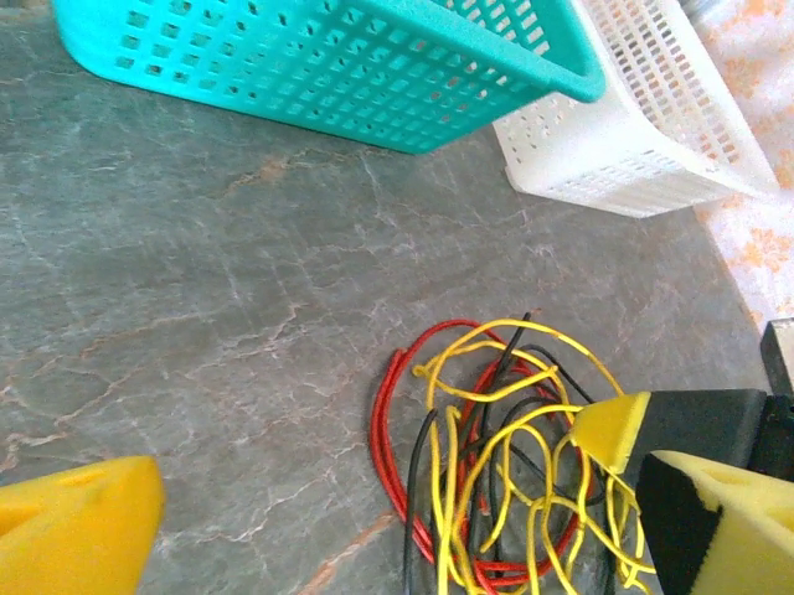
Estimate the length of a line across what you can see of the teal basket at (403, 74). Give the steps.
Real size ≈ 23.1 cm
Opposite edges: (101, 76), (602, 76)
Apparent size = 602 - 101 = 501 px
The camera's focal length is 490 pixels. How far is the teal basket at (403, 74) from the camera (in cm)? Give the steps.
Distance = focal length × real size / apparent size = 490 × 23.1 / 501 = 22.6 cm
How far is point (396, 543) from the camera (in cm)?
19.8
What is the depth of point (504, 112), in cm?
25.5
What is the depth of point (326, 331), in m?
0.22
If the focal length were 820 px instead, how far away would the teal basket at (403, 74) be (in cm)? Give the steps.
Distance = focal length × real size / apparent size = 820 × 23.1 / 501 = 37.8 cm
